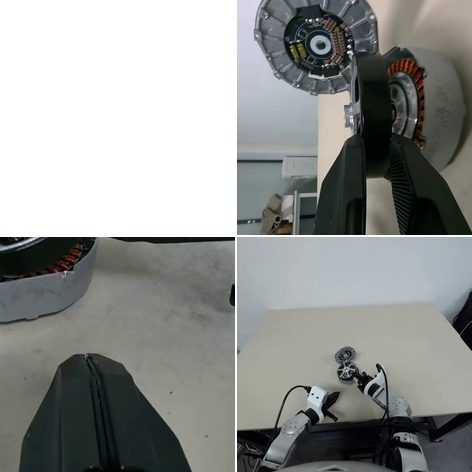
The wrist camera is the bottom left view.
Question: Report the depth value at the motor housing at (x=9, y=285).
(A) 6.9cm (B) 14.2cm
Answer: B

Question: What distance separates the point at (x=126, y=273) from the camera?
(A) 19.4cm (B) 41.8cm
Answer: A

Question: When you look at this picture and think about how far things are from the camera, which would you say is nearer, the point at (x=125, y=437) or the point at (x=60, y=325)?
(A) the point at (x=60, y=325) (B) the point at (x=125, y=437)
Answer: B

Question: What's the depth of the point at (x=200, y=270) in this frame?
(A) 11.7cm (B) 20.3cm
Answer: B

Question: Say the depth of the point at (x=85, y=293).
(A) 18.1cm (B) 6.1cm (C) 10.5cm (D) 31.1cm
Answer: A

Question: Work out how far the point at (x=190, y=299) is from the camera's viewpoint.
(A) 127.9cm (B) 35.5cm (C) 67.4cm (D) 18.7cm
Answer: D

